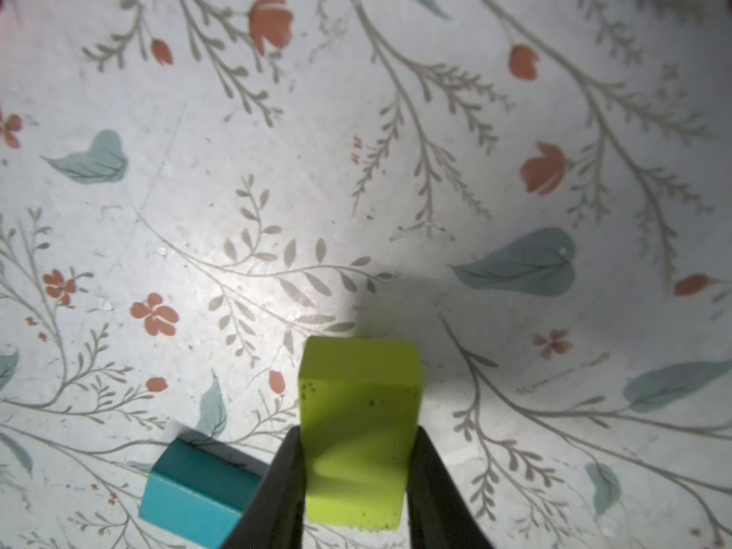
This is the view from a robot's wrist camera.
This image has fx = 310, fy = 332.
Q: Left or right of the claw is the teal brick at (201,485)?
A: left
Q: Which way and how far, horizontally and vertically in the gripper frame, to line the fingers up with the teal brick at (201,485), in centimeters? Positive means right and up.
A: (-6.1, -3.3)
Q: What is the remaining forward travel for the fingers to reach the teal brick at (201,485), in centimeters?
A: 0.8
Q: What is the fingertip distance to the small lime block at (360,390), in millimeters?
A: 32
